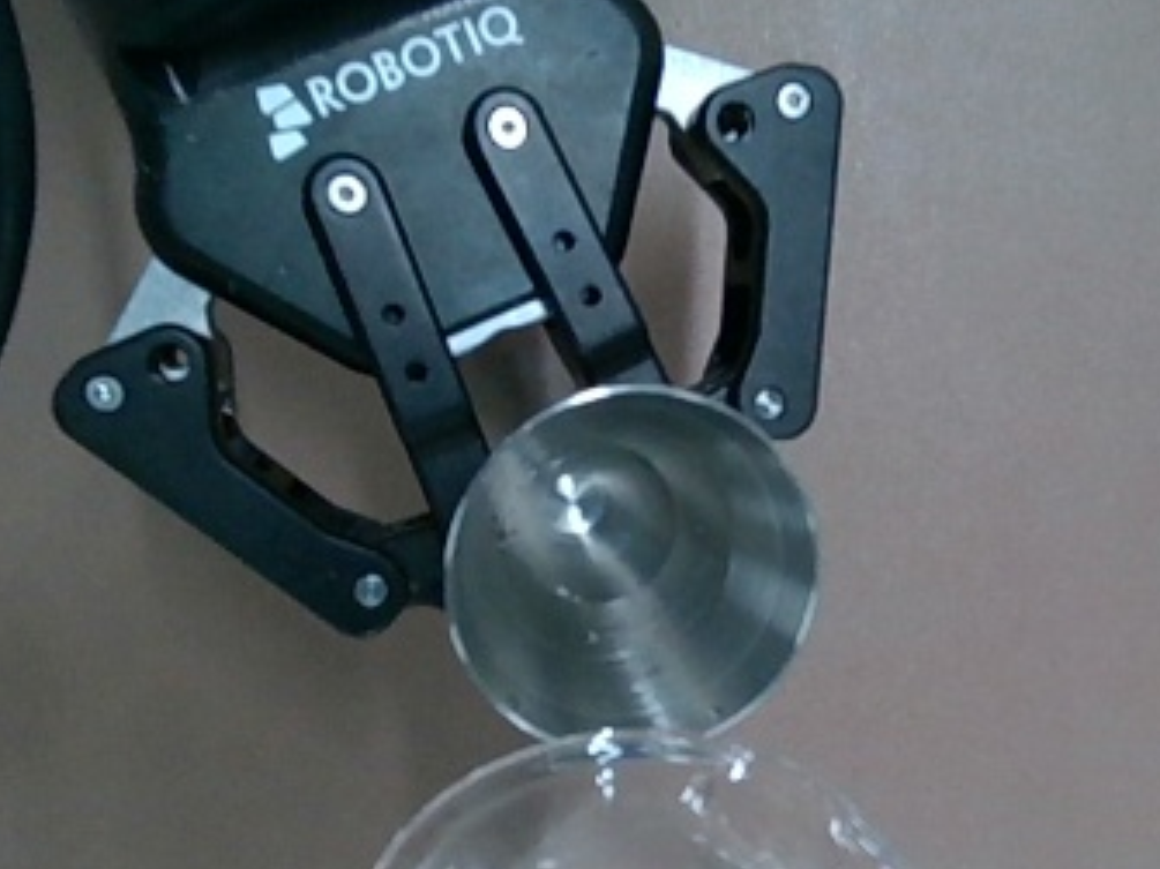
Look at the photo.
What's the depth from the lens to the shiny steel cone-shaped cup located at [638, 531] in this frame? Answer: 15.7 cm
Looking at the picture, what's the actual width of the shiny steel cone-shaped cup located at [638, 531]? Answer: 4.0 cm
